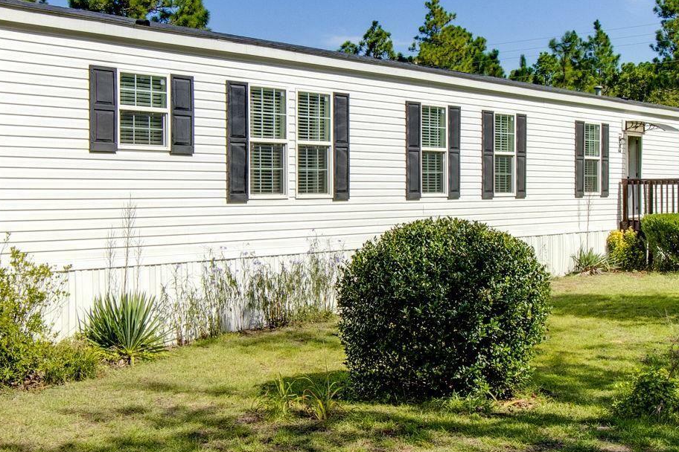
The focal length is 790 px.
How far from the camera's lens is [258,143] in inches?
434

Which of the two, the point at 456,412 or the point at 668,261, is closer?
the point at 456,412

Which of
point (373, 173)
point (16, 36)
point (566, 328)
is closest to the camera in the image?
point (16, 36)

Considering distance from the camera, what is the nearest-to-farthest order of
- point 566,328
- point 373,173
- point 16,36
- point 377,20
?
point 16,36 → point 566,328 → point 373,173 → point 377,20

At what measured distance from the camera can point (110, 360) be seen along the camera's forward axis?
352 inches

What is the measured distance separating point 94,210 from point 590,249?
38.2 feet

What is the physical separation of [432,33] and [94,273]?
2213 centimetres

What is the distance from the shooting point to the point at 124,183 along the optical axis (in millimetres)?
9432

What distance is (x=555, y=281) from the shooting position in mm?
15574

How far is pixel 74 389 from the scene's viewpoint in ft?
25.3

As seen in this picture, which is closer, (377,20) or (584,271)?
(584,271)

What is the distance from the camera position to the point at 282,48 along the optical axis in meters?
11.0

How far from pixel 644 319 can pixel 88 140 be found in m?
7.66

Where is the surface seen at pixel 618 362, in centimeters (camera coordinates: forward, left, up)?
(842, -284, -137)

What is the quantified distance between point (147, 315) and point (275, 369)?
2.00m

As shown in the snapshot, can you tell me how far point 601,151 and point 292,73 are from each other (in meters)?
9.31

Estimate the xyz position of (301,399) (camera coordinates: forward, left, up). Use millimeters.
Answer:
(6820, 329, -1443)

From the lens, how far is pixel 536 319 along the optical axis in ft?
22.1

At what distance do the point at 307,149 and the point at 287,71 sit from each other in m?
1.21

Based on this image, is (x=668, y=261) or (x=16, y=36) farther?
(x=668, y=261)

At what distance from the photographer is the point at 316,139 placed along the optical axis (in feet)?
38.7

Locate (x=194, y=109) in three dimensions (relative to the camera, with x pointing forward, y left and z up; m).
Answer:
(10.11, 1.88, 1.52)

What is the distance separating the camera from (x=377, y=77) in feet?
41.4
